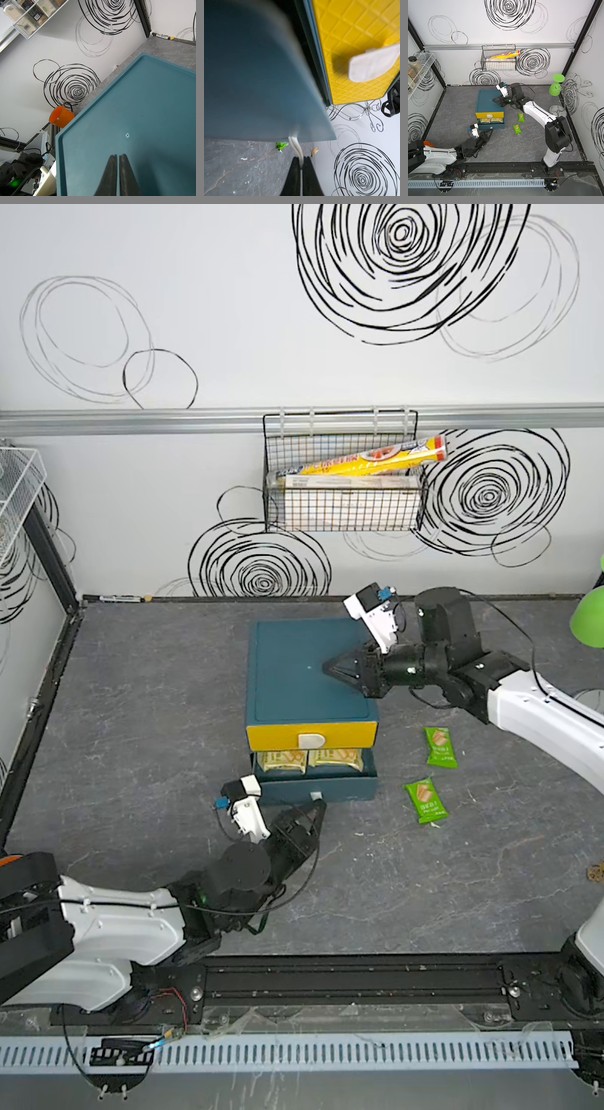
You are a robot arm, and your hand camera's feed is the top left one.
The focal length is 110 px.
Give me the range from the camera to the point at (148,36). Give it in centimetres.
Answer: I'd say 61.6 centimetres.
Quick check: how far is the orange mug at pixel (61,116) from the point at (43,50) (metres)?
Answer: ~0.299 metres
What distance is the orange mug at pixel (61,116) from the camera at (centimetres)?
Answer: Somewhere near 55.1 centimetres.
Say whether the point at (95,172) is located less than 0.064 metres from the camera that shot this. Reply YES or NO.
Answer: NO
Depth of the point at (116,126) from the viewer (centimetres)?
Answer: I'd say 13.2 centimetres.
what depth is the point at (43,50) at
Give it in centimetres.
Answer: Its depth is about 56.0 centimetres.
